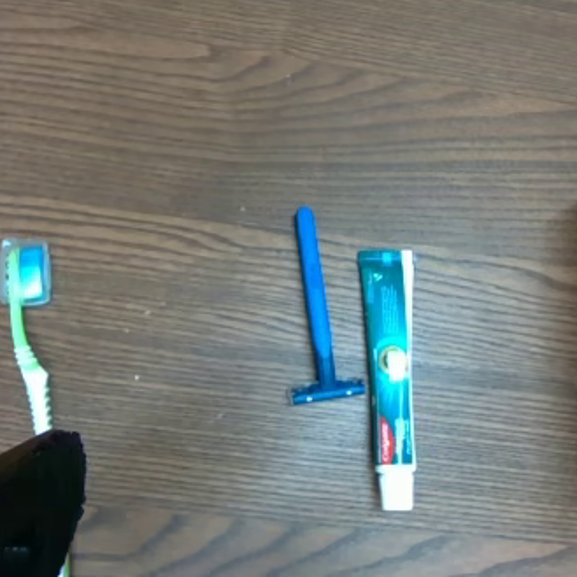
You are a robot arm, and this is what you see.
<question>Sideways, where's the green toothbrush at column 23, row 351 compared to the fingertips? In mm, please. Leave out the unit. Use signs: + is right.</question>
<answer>-173</answer>
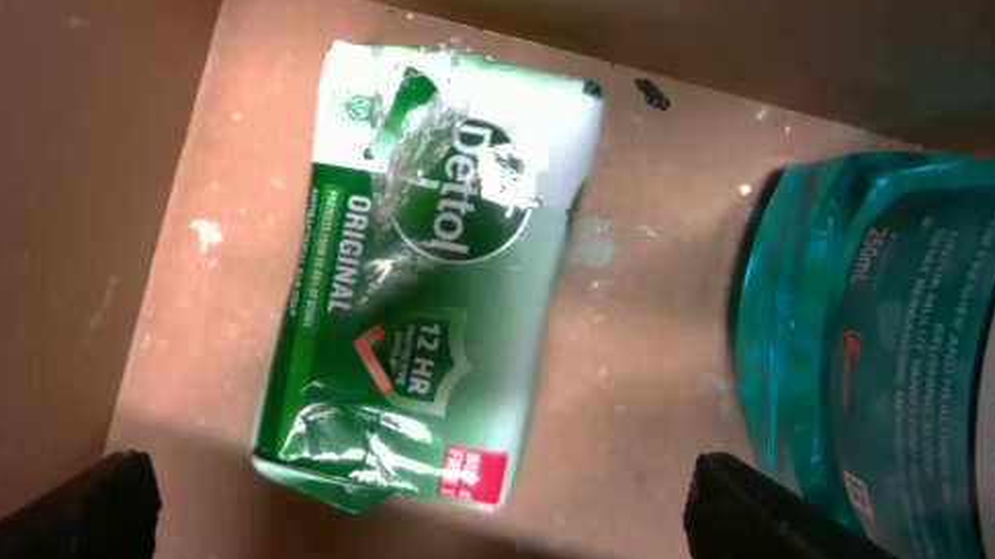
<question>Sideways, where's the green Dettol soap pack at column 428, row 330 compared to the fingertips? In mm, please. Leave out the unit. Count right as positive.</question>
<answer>4</answer>
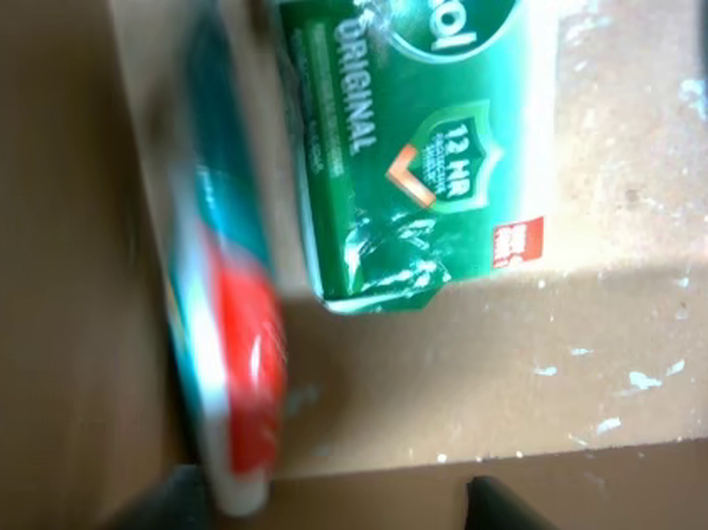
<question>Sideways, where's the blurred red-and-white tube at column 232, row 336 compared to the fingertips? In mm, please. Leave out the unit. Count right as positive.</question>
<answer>-22</answer>
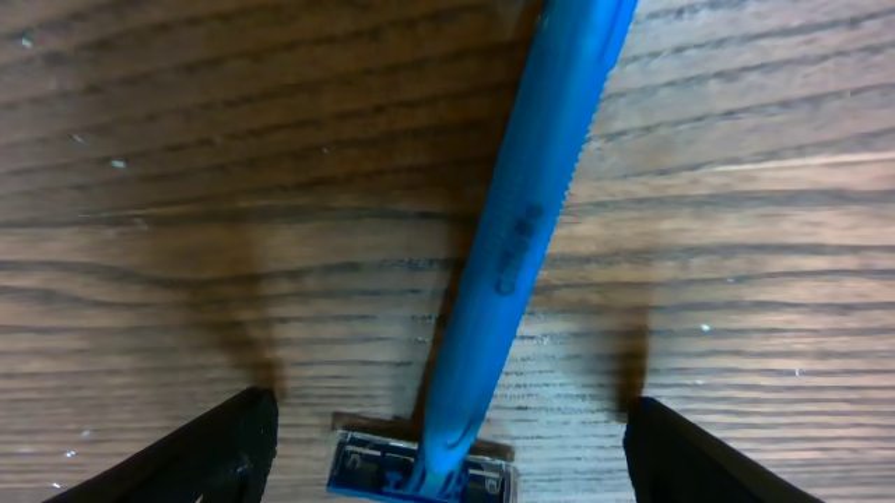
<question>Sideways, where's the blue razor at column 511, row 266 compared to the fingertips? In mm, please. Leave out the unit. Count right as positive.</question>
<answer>11</answer>
